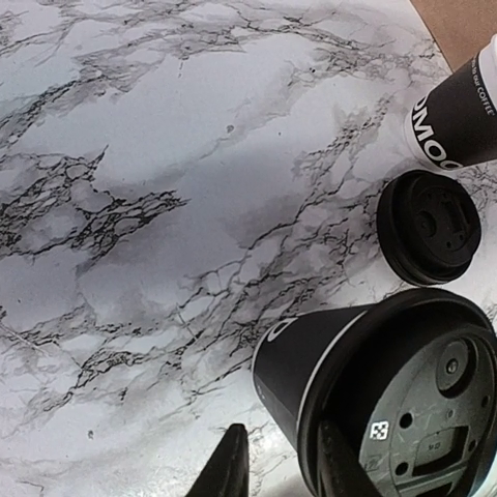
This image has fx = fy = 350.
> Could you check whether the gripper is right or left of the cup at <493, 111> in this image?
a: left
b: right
a
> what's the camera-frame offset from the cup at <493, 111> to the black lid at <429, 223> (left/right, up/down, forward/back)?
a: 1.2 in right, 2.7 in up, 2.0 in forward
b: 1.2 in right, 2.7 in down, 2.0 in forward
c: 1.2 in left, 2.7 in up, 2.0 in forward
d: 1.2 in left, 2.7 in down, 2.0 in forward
d
